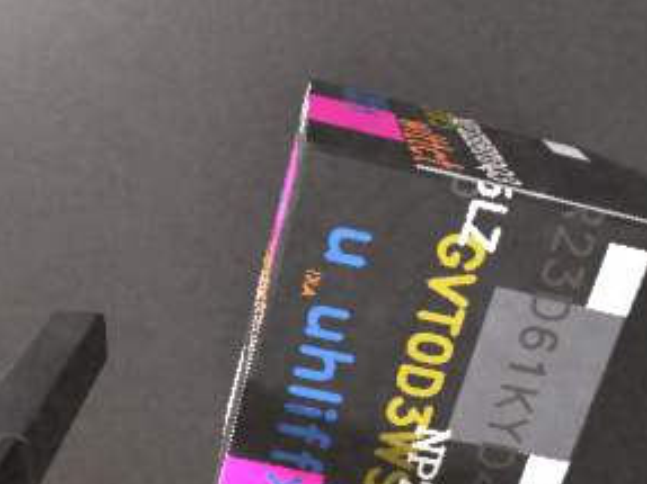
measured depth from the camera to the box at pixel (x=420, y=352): 0.119 m
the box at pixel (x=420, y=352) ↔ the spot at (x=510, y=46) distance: 0.063 m
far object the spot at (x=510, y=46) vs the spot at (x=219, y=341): the spot at (x=219, y=341)
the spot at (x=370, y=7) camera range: 0.146 m
